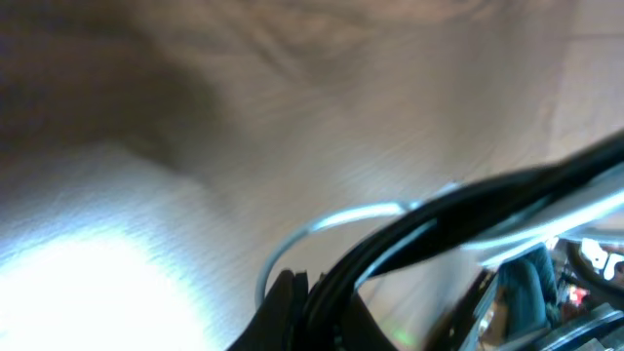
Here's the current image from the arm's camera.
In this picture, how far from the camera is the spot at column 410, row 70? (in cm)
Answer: 22.6 cm.
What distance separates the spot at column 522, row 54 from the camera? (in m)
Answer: 0.410 m.
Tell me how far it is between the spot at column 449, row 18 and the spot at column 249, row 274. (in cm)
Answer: 24.2 cm.
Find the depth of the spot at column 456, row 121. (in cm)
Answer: 30.5 cm.
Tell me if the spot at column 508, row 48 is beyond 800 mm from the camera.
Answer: Nope.
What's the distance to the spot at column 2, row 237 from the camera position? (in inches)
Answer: 3.6 in.
